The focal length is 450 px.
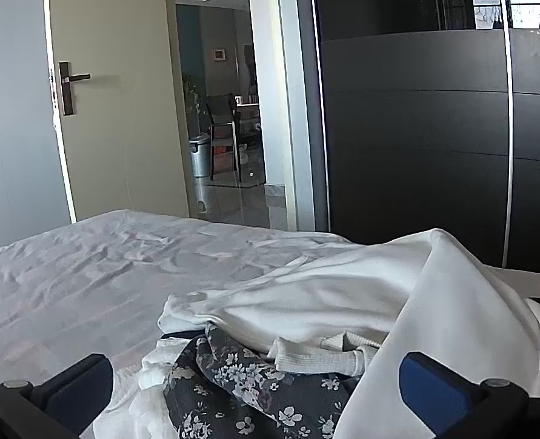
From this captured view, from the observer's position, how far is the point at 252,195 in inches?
161.57

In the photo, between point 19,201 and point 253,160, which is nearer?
point 19,201

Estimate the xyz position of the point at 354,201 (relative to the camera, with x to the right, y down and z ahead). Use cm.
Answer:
(38.8, -8.7, 206.4)

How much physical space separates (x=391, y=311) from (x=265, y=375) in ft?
0.420

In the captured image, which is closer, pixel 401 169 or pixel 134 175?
pixel 401 169

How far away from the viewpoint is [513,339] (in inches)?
12.14

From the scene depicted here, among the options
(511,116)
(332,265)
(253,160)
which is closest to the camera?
(332,265)

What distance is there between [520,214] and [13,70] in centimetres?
228.4

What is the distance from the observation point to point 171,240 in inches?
43.24

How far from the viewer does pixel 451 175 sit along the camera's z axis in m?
1.725

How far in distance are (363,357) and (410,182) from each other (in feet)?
5.384

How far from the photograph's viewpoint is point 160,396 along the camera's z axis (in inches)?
15.75

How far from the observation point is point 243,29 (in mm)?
5548

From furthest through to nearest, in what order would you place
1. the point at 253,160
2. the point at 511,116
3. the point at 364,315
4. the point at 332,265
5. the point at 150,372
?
the point at 253,160, the point at 511,116, the point at 332,265, the point at 150,372, the point at 364,315

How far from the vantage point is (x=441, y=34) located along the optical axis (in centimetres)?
159.3

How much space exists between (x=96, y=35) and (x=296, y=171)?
1224 millimetres

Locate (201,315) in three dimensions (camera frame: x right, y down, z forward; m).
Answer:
(-0.077, 0.107, 0.499)

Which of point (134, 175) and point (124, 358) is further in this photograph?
point (134, 175)

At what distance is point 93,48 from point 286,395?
2160mm

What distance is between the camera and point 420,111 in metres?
1.745

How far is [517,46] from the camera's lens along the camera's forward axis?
4.621 feet

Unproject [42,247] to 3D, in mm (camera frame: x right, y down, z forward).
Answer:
(-640, 70, 1160)

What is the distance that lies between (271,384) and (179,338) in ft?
0.634
